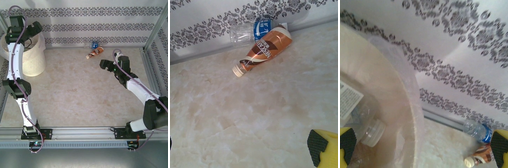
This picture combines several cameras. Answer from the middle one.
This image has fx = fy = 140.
In the end effector frame, the vertical misalignment between the approach axis and the blue label at 262,29 is 0.039 meters up.
The remaining forward travel before the fingers are even with the blue label at 262,29 is 0.332 meters.
The straight-line distance between the gripper tips and the white cap at 237,70 is 0.283 meters.
